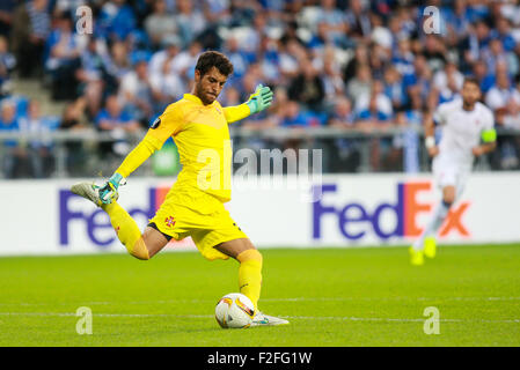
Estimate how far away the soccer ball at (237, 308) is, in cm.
832.0
